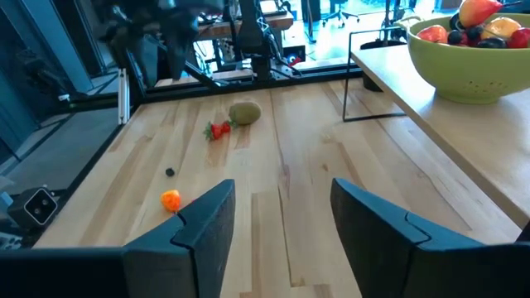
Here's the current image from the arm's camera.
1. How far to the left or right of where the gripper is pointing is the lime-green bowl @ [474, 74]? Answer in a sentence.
The side-to-side move that centers the gripper on the lime-green bowl @ [474, 74] is 18.3 cm to the right.
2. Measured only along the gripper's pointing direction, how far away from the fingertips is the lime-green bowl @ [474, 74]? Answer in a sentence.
Ignoring sideways offset, the lime-green bowl @ [474, 74] is ahead of the fingertips along the gripper's pointing direction by 16.0 cm.
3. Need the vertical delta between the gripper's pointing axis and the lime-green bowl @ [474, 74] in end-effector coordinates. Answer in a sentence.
Relative to where the jaws point in the wrist view, the lime-green bowl @ [474, 74] is 3.3 cm up.
